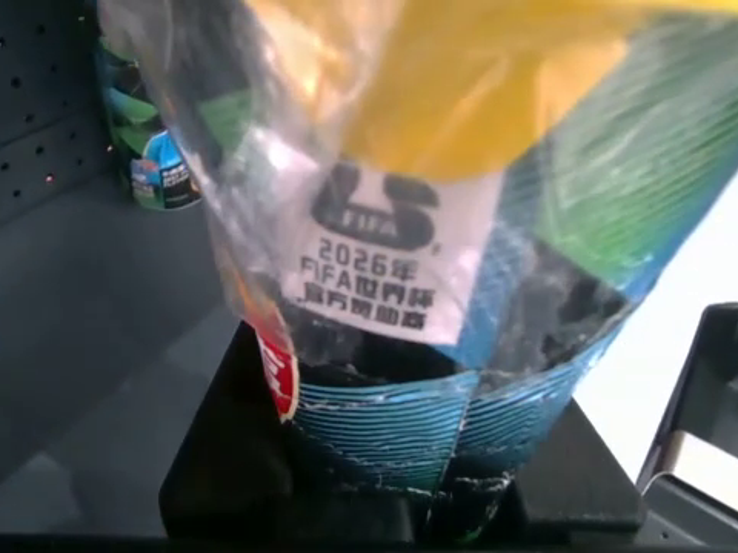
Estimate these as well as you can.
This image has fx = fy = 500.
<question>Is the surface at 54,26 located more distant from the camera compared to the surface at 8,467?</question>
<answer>Yes.</answer>
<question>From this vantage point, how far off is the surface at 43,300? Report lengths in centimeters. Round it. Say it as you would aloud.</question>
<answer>Thirty centimetres.</answer>
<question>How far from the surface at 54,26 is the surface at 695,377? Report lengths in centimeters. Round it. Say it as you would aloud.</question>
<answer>Sixty-one centimetres.</answer>
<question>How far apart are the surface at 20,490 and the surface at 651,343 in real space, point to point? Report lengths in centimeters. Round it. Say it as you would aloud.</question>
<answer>Fifty-seven centimetres.</answer>
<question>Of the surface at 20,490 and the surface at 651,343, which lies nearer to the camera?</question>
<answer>The surface at 20,490.</answer>
